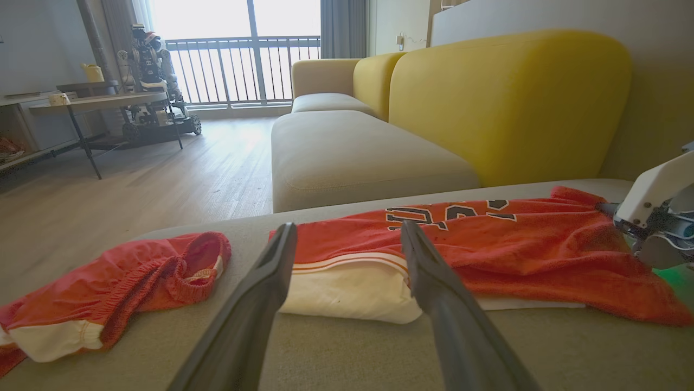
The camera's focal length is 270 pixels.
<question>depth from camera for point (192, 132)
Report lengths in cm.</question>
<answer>252.5 centimeters</answer>
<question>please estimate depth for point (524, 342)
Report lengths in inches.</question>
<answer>8.5 inches</answer>
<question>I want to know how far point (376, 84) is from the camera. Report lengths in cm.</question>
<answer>173.7 centimeters</answer>
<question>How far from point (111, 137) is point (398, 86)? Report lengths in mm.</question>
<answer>2477 millimeters</answer>
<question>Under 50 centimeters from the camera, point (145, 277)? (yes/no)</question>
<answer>Yes</answer>
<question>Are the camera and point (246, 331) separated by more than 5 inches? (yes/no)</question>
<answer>No</answer>
